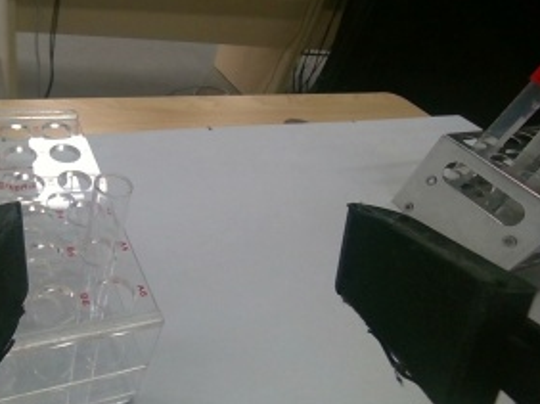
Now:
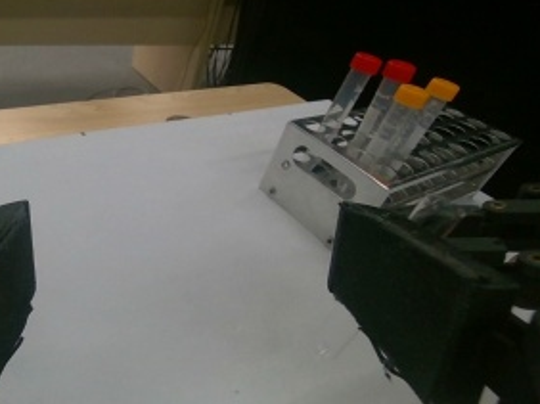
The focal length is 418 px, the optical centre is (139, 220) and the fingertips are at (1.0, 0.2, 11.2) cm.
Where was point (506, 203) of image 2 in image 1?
out of view
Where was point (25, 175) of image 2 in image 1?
[157, 164]
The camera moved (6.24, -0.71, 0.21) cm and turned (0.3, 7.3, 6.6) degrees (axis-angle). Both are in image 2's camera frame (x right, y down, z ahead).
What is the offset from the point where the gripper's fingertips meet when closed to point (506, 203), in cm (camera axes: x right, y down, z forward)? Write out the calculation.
Same point in image 1: out of view, so can't triangulate
Depth ~ 17.1 cm
Right of the camera ~ 15.2 cm
Down from the camera ~ -0.7 cm
From the fingertips = (right, down, depth) - fingertips = (15.2, -0.7, 17.1) - (1.0, 0.2, 11.2) = (14.2, -0.9, 5.9) cm
Between the fingers? no
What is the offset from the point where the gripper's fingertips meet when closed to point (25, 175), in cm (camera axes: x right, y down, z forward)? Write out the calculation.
Same point in image 1: (157, 164)
Lens distortion: small
Without the rotation = (157, 164) rotated by (-0.3, -7.3, -6.6) degrees = (97, 167)
Disparity in x = 97 - 25 = 72 px
Pixels from centre = 97 - 139 = -42 px
Depth = (focal length * move right - pixels from centre * move ahead) / disparity = (418 * 6.24 - (-42) * 0.21) / 72 = (2608.32 - (-8.82)) / 72 = 2617.14 / 72 = 36.3 cm
Right of the camera = (x - centre x) * depth / focal length = (25 - 139) * 36.3 / 418 = -9.9 cm
Down from the camera = (y - centre y) * depth / focal length = (175 - 220) * 36.3 / 418 = -3.9 cm
From the fingertips = (right, down, depth) - fingertips = (-9.9, -3.9, 36.3) - (1.0, 0.2, 11.2) = (-10.9, -4.1, 25.1) cm
Between the fingers? no
